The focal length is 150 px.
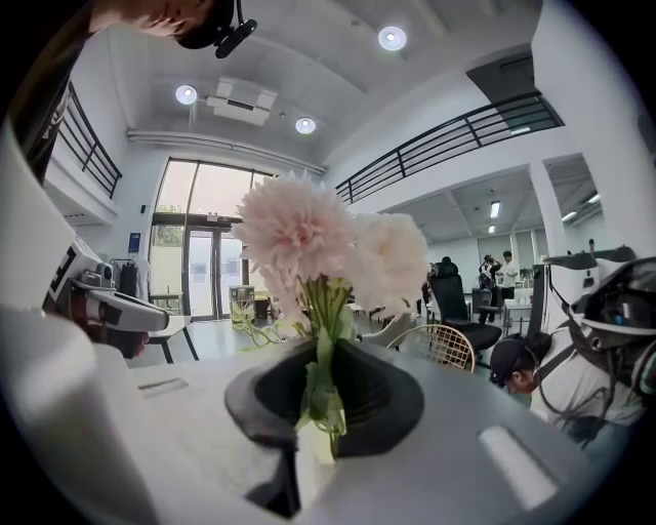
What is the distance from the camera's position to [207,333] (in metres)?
2.560

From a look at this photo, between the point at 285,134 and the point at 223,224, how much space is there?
372.9cm

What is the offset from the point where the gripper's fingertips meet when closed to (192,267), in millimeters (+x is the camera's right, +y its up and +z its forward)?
(-3528, -63, 3134)

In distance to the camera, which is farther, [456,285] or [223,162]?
[223,162]

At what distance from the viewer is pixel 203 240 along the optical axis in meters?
3.478

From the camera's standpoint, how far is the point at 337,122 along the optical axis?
4117 mm

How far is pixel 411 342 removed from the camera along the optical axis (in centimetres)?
210.3

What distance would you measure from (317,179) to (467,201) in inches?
191.99

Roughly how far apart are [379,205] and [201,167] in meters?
5.180

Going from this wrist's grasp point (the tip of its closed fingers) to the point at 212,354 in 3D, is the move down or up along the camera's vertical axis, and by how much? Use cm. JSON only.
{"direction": "down", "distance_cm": 136.0}

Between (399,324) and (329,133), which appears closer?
(399,324)

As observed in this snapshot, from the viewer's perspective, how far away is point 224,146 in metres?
3.313

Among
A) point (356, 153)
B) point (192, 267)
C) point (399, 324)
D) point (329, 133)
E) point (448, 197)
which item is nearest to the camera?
point (399, 324)

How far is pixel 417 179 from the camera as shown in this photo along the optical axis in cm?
246.4

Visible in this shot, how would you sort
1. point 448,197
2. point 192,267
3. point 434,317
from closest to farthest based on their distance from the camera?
point 434,317
point 448,197
point 192,267

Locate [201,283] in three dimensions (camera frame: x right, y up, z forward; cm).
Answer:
(-332.6, -54.6, 335.6)

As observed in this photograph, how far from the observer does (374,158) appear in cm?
339.1

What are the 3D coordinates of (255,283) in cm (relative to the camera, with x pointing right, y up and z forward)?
(-215.5, -61.7, 429.4)

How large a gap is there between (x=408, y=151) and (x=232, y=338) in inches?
204.20

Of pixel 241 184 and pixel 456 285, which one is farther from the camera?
pixel 241 184

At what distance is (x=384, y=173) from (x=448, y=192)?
4.824ft

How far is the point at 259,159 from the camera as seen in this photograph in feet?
13.757

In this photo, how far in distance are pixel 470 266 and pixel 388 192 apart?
531.2 centimetres

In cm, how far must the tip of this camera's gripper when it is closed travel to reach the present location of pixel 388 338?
109.3

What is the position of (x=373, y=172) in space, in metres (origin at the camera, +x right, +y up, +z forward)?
(1.101, 2.216, 3.428)

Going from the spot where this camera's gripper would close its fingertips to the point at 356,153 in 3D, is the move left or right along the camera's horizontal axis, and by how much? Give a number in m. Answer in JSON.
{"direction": "right", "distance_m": 0.791}

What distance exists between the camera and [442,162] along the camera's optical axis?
81.00 inches
